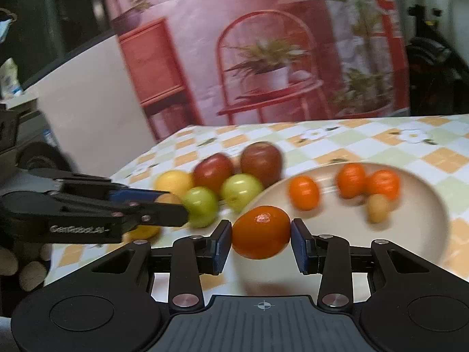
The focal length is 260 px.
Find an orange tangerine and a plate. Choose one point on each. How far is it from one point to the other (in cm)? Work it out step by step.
Orange tangerine: pixel (261, 232), depth ≈ 13.5 cm
Plate: pixel (433, 200), depth ≈ 19.4 cm
Difference in the image plane ≈ 15.7 cm
Depth difference = 19.4 - 13.5 = 5.9 cm
Straight-line distance = sqrt(difference in the image plane^2 + depth difference^2) = sqrt(15.7^2 + 5.9^2) = 16.8 cm
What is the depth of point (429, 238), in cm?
17.3
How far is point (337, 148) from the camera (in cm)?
39.2
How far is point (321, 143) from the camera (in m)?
0.422
